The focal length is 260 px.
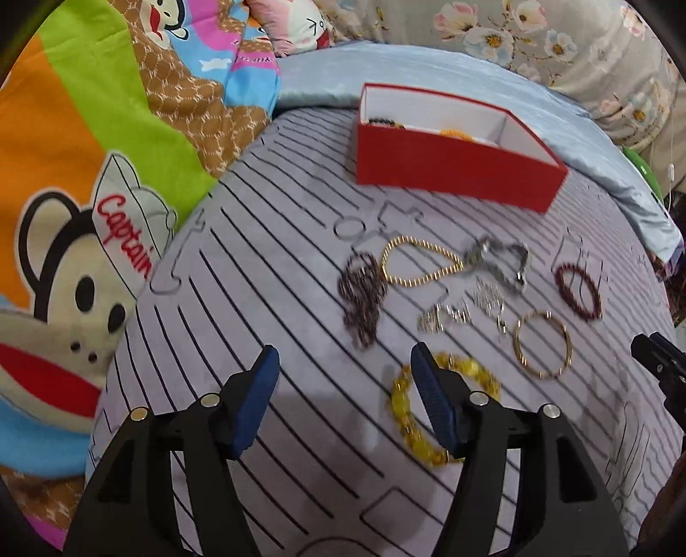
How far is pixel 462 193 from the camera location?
237mm

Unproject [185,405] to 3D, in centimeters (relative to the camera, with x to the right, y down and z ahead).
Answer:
(-9.9, 8.0, 12.9)

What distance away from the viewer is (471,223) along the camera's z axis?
220 millimetres

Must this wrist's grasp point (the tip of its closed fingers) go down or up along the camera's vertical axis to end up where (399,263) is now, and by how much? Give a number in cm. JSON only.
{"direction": "up", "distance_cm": 4.5}

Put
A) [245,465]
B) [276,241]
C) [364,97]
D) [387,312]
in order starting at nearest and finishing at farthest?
1. [245,465]
2. [387,312]
3. [276,241]
4. [364,97]

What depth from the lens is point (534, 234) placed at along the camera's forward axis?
0.706 feet

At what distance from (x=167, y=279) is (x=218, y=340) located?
3.02 inches

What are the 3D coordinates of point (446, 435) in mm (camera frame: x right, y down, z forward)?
(32, 49, 67)

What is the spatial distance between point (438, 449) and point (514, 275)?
0.15 meters

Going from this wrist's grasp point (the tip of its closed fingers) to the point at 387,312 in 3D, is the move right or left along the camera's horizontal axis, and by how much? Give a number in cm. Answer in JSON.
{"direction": "right", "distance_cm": 3.0}

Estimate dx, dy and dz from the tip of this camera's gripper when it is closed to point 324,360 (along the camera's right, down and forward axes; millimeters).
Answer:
(-11, 15, 22)

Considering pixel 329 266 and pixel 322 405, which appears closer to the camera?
pixel 322 405

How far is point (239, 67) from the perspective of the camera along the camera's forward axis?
1.198ft

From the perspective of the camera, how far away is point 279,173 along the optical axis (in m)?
0.26

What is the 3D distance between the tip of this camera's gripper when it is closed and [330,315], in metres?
0.04

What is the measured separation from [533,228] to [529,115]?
40.2 centimetres

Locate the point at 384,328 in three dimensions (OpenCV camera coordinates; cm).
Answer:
(2.7, 3.2, 16.4)

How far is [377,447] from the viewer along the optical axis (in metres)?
0.12

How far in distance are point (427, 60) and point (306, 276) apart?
36.71 inches

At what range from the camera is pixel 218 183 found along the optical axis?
25.6 cm

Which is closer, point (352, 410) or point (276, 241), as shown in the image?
point (352, 410)

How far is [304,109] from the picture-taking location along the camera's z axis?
372 mm

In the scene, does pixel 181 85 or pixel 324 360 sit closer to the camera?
pixel 324 360

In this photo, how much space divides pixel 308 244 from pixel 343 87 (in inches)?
12.99

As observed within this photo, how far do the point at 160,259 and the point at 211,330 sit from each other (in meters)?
0.10

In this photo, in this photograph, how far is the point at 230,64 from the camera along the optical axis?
0.33 meters

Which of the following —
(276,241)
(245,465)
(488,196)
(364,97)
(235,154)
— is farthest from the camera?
(235,154)
